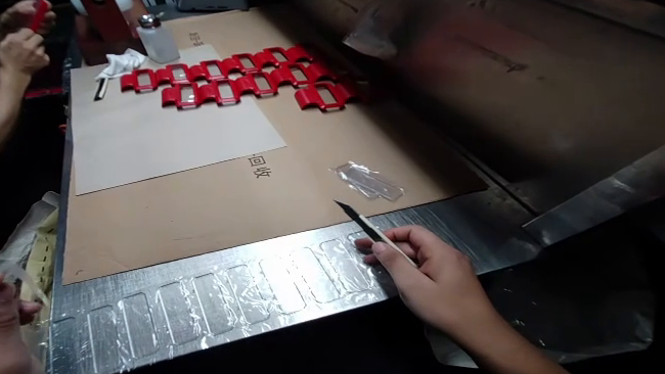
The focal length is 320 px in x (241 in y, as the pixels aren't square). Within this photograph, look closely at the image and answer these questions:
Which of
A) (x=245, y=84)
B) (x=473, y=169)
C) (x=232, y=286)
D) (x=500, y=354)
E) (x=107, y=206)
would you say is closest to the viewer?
(x=500, y=354)

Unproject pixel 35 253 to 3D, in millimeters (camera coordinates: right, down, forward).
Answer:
(-432, 128, 392)

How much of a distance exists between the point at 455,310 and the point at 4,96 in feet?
2.74

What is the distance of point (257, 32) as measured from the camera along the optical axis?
0.74 meters

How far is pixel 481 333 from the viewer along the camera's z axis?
26.1cm

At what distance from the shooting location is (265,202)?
1.369ft

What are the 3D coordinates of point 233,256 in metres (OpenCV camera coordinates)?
(-0.116, 0.110, 0.359)

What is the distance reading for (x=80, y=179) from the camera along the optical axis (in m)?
0.42

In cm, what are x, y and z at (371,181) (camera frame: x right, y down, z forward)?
(4.8, -0.8, 45.0)

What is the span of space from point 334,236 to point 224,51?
0.60 metres

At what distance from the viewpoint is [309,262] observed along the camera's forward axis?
36.2cm

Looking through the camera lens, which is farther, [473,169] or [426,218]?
[473,169]

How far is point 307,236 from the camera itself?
0.39 m

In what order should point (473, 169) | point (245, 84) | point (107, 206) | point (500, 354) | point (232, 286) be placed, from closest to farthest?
point (500, 354) < point (232, 286) < point (107, 206) < point (473, 169) < point (245, 84)

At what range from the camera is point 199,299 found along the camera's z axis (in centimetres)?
31.8

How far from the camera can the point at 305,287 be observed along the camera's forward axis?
33.9cm

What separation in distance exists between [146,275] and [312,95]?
450 millimetres

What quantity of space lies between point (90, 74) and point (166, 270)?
0.60 m

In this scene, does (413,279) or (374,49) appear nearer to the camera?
(413,279)

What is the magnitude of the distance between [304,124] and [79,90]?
455 millimetres

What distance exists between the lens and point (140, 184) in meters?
0.42

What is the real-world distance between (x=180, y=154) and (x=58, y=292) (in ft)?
0.95
